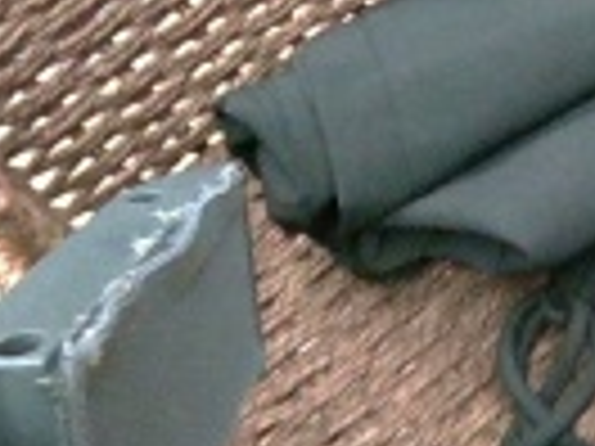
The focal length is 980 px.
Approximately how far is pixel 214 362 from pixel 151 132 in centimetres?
27.1

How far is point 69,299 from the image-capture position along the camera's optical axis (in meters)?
0.084

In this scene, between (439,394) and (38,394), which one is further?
(439,394)

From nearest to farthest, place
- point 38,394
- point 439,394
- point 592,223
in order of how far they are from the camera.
point 38,394 < point 592,223 < point 439,394

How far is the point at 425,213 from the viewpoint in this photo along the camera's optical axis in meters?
0.243

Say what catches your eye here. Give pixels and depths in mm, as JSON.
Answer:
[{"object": "wicker basket", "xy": [69, 47], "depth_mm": 331}]

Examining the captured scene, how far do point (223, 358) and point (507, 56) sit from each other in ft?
0.536

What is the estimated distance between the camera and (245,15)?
1.158ft

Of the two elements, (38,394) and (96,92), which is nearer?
(38,394)

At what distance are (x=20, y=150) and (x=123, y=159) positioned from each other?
0.033 meters

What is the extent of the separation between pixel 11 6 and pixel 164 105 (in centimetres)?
6.0

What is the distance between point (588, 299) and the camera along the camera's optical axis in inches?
10.12

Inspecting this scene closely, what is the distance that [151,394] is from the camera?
0.086 metres

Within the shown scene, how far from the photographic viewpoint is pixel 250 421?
31.1 centimetres

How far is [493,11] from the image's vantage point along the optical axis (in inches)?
9.82

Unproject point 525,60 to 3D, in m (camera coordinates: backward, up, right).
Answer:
(-0.241, 0.041, 0.057)

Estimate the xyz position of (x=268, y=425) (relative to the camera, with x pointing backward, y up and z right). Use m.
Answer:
(-0.307, -0.062, -0.007)

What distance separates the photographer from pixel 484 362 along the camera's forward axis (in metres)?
0.287
